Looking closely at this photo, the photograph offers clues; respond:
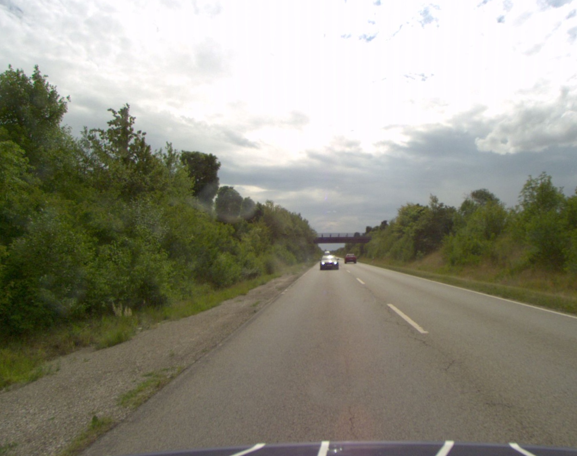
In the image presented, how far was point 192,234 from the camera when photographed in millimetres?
17355

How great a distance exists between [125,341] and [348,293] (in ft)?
29.7

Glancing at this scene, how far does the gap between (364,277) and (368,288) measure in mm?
6919

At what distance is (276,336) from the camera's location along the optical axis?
294 inches

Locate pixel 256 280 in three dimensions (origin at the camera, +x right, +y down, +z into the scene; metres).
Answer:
(-1.87, 3.39, 23.36)

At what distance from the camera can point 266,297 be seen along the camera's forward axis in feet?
50.0

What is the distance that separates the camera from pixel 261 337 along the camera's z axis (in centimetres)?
749

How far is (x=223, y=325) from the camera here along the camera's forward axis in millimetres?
9523

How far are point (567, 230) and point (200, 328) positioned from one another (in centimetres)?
1844

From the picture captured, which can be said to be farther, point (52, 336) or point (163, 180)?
point (163, 180)

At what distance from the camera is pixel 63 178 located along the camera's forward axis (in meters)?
13.3

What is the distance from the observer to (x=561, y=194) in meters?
21.9

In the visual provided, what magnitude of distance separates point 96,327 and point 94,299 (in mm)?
838

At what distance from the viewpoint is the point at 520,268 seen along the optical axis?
1714cm

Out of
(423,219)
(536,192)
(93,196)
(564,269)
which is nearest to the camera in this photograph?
(93,196)

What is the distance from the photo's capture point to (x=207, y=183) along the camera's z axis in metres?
31.1

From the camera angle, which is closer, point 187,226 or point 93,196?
point 93,196

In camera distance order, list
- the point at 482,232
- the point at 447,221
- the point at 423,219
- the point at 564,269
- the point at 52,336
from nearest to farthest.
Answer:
the point at 52,336 < the point at 564,269 < the point at 482,232 < the point at 447,221 < the point at 423,219

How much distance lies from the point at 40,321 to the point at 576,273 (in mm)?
16864

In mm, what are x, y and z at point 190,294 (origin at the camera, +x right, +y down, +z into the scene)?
(-3805, 2703, 14873)

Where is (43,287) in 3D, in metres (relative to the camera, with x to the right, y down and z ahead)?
(-4.63, 1.17, 7.49)

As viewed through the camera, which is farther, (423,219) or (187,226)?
(423,219)

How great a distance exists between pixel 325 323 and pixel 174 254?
921cm
